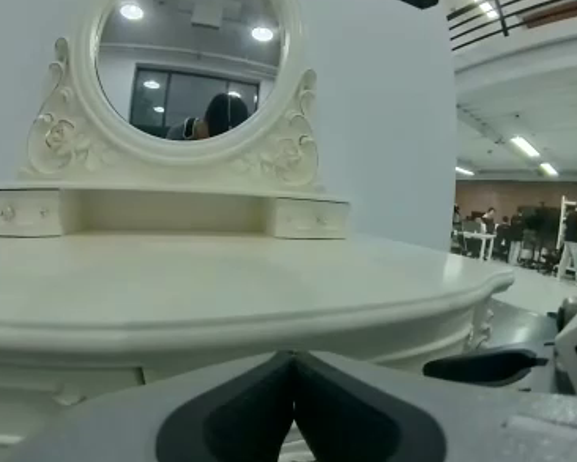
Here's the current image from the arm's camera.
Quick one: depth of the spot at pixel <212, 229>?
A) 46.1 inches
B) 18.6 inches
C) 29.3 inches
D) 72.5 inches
B)
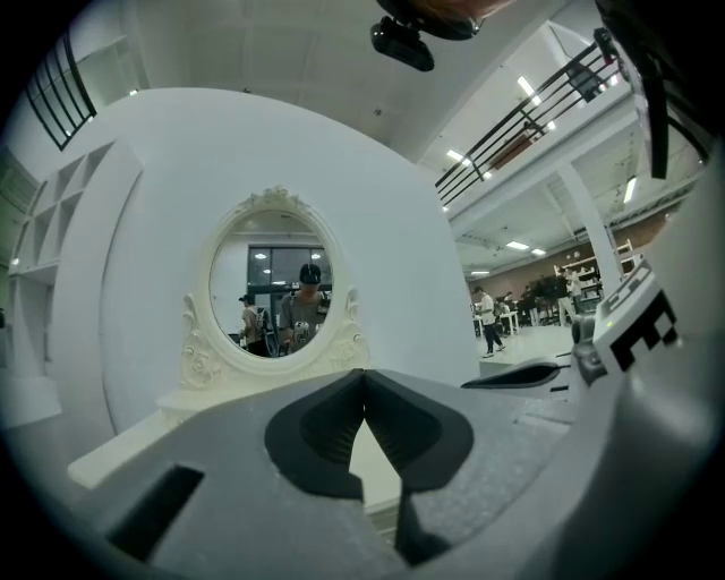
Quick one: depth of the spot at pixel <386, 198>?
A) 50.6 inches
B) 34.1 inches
B)
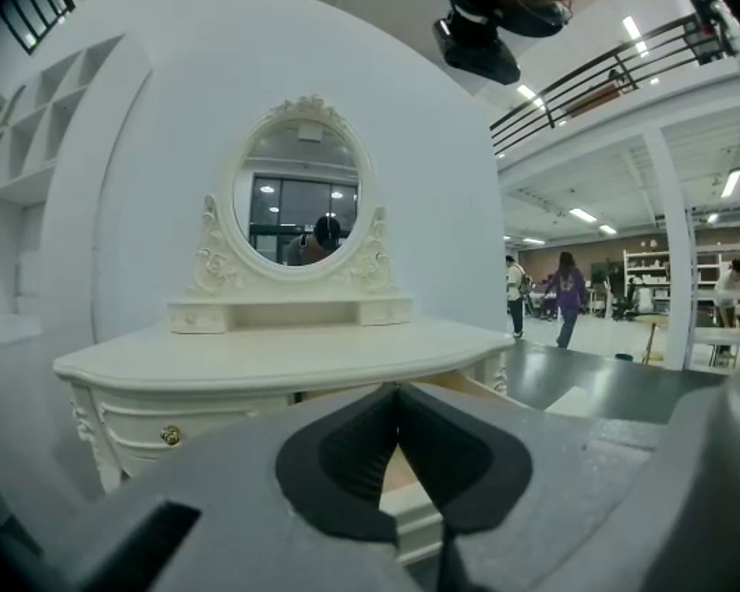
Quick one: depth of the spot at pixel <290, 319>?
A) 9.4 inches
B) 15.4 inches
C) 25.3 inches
C)
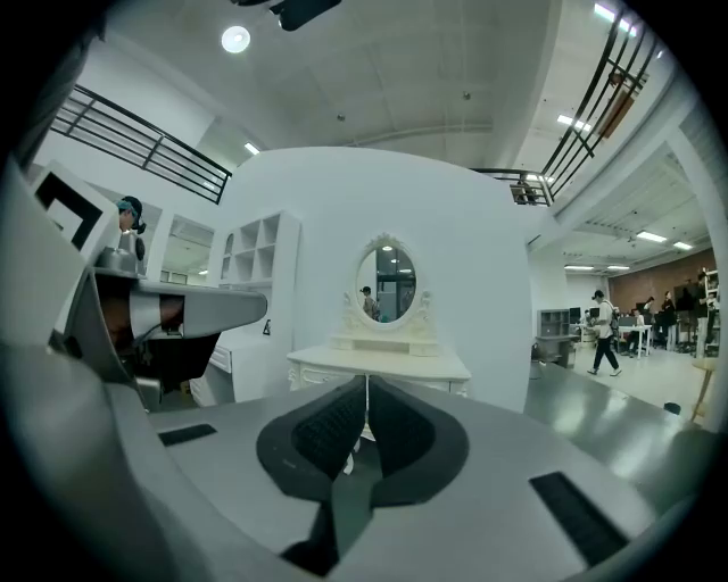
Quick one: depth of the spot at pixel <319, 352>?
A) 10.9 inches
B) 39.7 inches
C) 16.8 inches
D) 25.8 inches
B)
